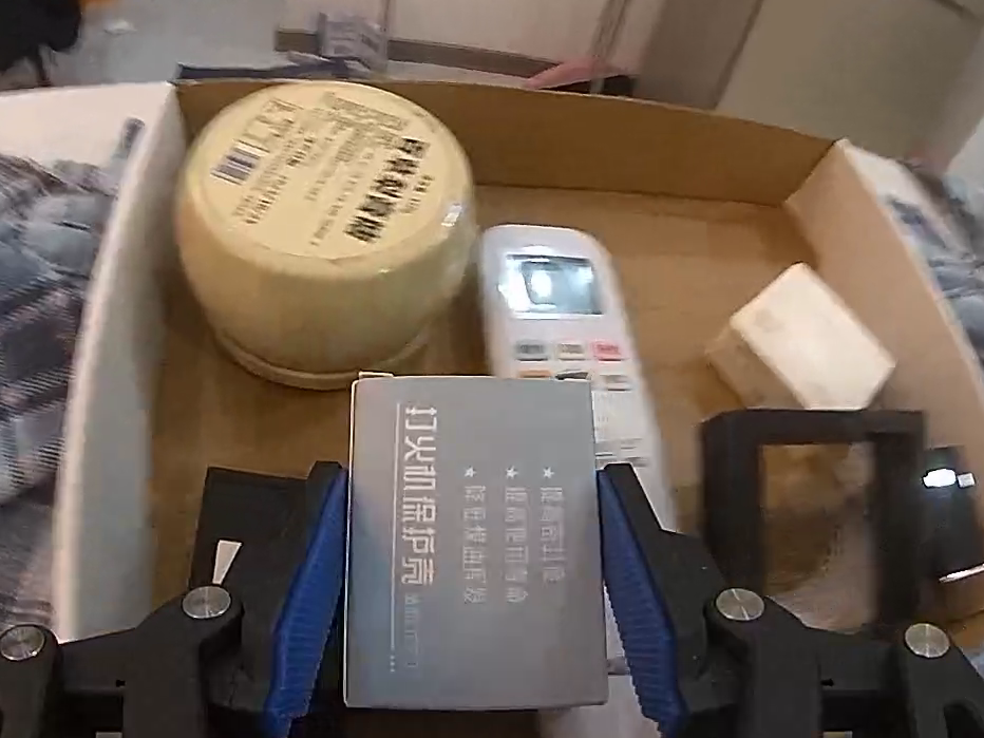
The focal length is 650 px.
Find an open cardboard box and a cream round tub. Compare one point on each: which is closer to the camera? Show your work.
Open cardboard box: at (641, 137), depth ≈ 20.6 cm
Cream round tub: at (324, 243), depth ≈ 12.9 cm
Depths: 12.9 < 20.6
Closer: cream round tub
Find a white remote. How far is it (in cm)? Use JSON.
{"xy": [559, 318], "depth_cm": 16.9}
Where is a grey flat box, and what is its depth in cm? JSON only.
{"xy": [473, 549], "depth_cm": 10.5}
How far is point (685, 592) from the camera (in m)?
0.079
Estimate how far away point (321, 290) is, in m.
0.127
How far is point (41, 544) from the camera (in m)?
0.123
